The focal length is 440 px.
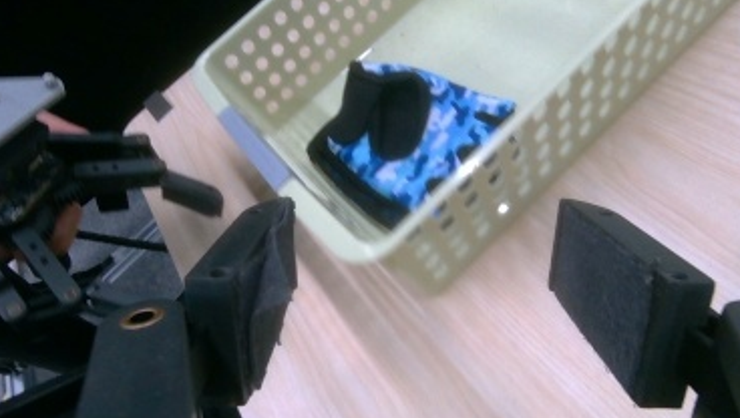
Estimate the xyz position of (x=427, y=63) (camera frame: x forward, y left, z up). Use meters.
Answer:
(0.318, -0.043, 0.108)

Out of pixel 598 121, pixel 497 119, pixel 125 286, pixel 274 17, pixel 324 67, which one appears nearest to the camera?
pixel 598 121

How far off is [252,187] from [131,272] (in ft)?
3.85

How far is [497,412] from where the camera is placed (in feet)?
0.65

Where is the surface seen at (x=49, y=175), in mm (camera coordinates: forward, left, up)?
(245, 177, 19)

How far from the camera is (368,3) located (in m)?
0.33

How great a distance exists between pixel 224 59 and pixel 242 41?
0.059ft

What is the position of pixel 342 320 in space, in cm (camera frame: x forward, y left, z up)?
(25.2, 1.5, -6.4)

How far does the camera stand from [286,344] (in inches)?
10.23

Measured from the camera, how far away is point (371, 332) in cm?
24.2

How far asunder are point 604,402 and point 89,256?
1593mm

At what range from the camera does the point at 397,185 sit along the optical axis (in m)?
0.25

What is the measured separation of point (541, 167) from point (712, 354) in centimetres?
15.9

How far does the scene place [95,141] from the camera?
0.27 meters

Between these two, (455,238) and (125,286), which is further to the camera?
(125,286)

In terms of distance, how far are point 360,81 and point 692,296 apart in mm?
237

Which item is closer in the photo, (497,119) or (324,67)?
(497,119)

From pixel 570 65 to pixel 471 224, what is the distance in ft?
0.26

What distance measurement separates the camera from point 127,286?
1.29 meters

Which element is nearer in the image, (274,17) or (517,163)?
(517,163)

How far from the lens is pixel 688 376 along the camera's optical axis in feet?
0.23

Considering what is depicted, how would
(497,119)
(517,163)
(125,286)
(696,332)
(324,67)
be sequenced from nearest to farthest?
(696,332) → (517,163) → (497,119) → (324,67) → (125,286)

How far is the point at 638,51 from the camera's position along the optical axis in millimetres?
199
